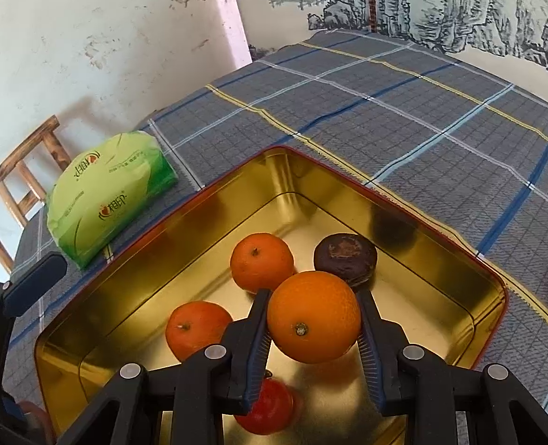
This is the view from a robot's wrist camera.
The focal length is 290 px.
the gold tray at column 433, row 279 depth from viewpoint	15.0 cm
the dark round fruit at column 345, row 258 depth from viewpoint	15.7 cm
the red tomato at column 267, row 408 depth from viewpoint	11.4 cm
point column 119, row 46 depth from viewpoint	67.5 cm
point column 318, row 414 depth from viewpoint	12.9 cm
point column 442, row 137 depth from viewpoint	24.2 cm
